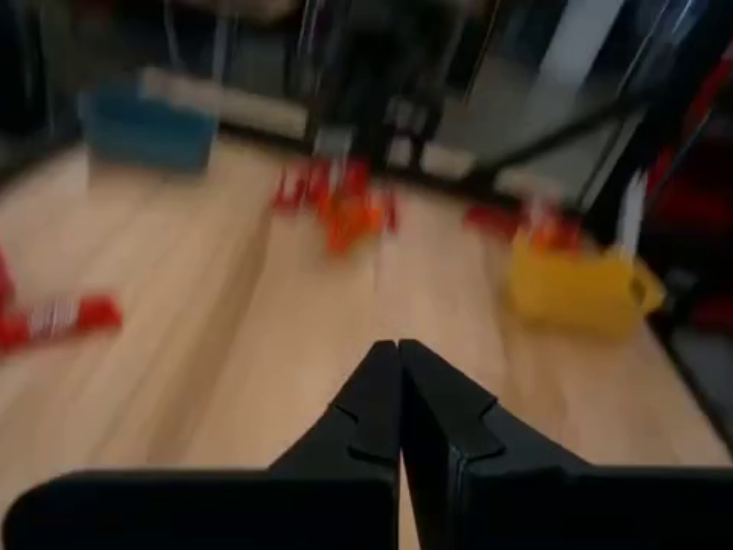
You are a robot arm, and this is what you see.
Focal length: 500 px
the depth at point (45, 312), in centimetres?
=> 36.7 centimetres
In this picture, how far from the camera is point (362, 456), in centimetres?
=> 6.0 centimetres
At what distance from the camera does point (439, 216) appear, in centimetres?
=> 68.8 centimetres
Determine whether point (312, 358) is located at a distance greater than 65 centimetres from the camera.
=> no
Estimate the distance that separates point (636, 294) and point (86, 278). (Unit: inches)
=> 21.9 inches
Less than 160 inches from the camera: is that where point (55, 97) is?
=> yes
